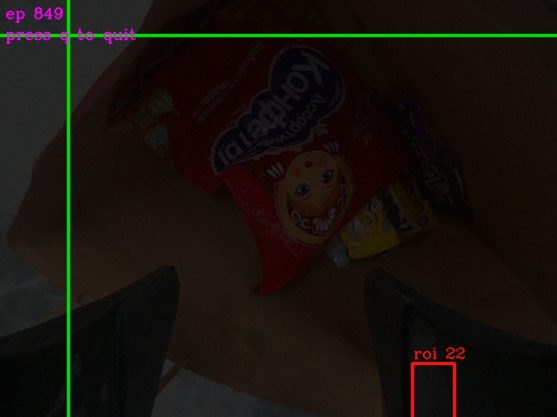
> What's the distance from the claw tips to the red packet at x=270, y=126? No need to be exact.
14 cm.
